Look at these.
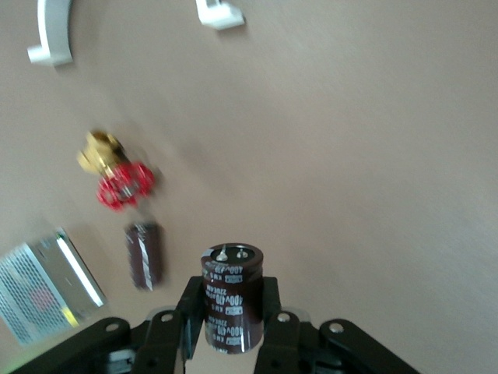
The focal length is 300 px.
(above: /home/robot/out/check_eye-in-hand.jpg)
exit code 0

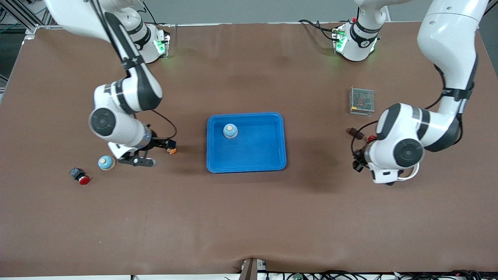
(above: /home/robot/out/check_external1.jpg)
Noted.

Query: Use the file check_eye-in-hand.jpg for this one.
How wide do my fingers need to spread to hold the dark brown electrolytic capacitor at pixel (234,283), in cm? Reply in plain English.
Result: 2.7 centimetres, roughly.
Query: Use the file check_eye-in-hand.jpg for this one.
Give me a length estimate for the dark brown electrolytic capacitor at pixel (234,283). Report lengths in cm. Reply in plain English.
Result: Looks like 5.2 centimetres.
